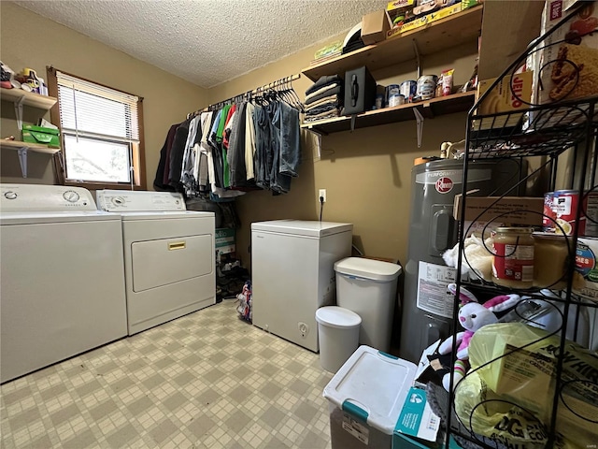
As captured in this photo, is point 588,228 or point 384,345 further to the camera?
point 384,345

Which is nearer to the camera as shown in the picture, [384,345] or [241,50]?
[384,345]

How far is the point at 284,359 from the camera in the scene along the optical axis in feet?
5.37

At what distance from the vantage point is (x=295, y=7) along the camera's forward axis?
5.89ft

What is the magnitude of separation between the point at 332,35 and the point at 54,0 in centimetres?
208

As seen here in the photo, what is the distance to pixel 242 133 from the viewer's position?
2143mm

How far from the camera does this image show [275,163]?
6.78ft

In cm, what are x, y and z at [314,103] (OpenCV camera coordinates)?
(12, -95, 194)

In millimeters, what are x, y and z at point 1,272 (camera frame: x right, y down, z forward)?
(-1637, 265, 1356)

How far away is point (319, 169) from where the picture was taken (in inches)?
90.2

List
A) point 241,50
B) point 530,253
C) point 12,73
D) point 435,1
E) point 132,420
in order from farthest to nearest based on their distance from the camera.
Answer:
point 241,50 → point 12,73 → point 435,1 → point 132,420 → point 530,253

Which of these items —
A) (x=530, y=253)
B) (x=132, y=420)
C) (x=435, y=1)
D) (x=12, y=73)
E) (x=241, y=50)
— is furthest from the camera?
(x=241, y=50)

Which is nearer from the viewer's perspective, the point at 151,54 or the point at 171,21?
the point at 171,21

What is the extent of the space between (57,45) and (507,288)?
3300 millimetres

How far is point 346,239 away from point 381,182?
54 cm

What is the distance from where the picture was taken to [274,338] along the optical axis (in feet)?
6.22

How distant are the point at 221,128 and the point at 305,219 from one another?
114cm

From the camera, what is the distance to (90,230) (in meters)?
1.65

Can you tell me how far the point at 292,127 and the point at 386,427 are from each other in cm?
198

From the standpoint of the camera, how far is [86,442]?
3.45ft

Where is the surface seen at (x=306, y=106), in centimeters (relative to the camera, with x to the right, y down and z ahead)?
(6, -96, 199)

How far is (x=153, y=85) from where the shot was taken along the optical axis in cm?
265

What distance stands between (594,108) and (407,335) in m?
1.30
